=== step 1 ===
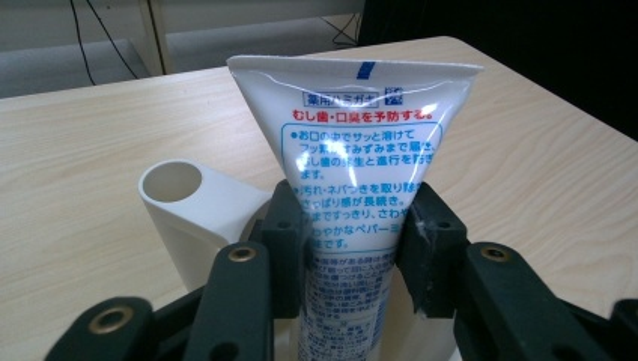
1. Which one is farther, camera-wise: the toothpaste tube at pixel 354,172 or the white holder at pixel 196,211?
the white holder
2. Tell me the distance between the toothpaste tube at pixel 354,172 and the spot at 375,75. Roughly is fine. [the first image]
25 mm
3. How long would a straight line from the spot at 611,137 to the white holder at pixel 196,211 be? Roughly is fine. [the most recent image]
461 mm
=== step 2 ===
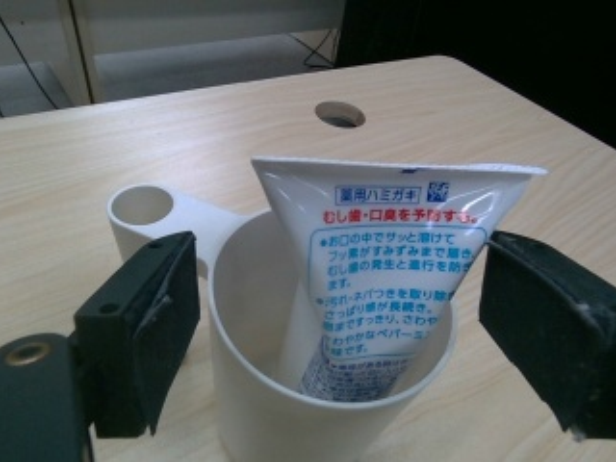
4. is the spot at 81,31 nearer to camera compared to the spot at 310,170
nope
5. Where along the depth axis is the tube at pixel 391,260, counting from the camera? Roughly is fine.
92 mm
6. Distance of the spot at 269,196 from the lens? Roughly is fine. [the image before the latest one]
112 mm
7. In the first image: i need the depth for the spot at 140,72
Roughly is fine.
1380 mm
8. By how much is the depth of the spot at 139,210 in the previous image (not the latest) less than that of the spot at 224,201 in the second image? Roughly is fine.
69 mm
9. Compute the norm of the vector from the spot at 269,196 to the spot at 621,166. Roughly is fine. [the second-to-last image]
395 mm
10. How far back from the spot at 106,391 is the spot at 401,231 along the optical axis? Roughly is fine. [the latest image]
24 mm
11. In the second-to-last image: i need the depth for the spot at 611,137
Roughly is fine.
370 mm
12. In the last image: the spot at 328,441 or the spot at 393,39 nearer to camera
the spot at 328,441
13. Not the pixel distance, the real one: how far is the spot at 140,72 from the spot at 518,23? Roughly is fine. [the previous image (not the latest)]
1387 mm
